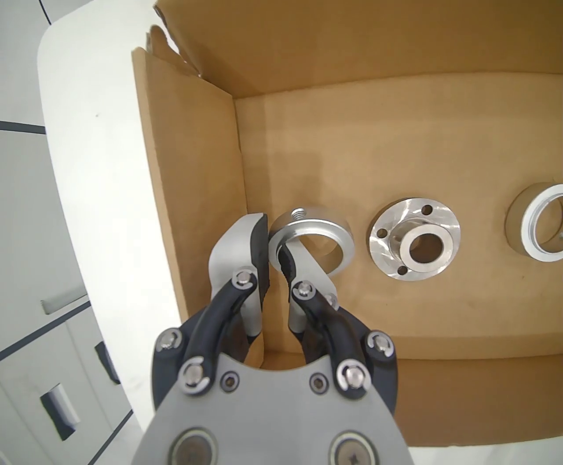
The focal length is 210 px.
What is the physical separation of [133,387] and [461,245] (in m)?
0.365

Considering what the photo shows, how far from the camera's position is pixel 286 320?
17.4 cm

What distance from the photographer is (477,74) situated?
112 mm

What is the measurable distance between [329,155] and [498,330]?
0.595ft

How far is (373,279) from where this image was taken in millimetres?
153

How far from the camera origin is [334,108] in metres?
0.132

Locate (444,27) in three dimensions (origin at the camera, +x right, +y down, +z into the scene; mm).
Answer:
(80, -98, 87)

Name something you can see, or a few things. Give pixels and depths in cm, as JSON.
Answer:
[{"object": "flanged hub", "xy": [387, 240], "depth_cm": 13.5}, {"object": "shaft collar", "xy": [316, 215], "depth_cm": 11.0}]

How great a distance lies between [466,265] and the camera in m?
0.138

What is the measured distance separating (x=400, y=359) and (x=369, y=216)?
120 mm

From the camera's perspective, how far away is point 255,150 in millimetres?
146

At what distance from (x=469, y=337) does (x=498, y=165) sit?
0.125 metres

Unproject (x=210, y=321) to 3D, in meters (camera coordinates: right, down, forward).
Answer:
(-0.022, 0.029, 0.070)

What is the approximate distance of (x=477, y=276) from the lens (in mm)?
138

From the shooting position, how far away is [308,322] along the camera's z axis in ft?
0.269

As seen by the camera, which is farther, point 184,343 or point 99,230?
point 99,230

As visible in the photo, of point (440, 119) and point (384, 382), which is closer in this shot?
point (384, 382)

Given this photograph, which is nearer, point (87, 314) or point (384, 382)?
point (384, 382)
